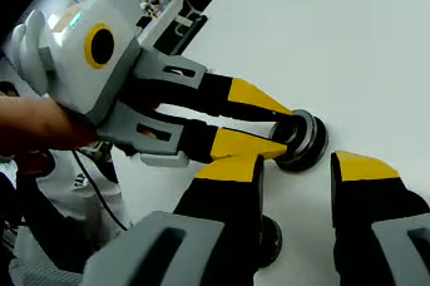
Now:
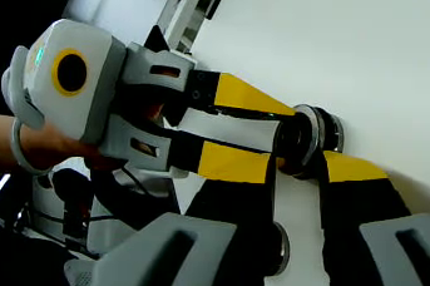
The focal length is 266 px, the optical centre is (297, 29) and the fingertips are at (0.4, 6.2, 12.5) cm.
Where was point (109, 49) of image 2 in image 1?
[132, 39]
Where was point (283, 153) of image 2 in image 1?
[286, 144]
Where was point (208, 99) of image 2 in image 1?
[221, 96]
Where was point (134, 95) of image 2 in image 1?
[140, 91]
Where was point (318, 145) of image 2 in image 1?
[308, 145]
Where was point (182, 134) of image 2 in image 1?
[195, 123]
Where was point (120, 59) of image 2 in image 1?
[135, 54]
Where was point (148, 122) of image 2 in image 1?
[155, 112]
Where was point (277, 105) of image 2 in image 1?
[279, 107]
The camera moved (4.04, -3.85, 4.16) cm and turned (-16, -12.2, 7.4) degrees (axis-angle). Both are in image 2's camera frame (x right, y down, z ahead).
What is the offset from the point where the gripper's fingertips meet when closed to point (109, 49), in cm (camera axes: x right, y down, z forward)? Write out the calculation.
In image 1: (132, 39)
Lens distortion: too large to triangulate
Depth by eye ≈ 13.2 cm
Right of the camera ≈ -11.4 cm
Down from the camera ≈ 1.2 cm
Offset = (right, down, depth) - fingertips = (-11.4, 1.2, 13.2) - (0.4, 6.2, 12.5) = (-11.8, -5.0, 0.7) cm
Between the fingers? no
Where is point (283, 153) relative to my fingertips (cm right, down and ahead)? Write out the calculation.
In image 1: (286, 144)
Lens distortion: significant, but it mostly cancels in the depth
With the camera's turn undone = (286, 144) rotated by (16, 12.2, -7.4) degrees = (352, 62)
Disparity in y = 62 - 153 = -91 px
Pixels from centre = 62 - 29 = 33 px
Depth = (focal length * move down - pixels from centre * move ahead) / disparity = (266 * (-3.85) - 33 * 4.16) / (-91) = (-1024.1 - 137.28) / (-91) = -1161.38 / (-91) = 12.8 cm
Right of the camera ≈ -0.7 cm
Down from the camera ≈ 6.6 cm
Offset = (right, down, depth) - fingertips = (-0.7, 6.6, 12.8) - (0.4, 6.2, 12.5) = (-1.1, 0.4, 0.3) cm
Between the fingers? yes
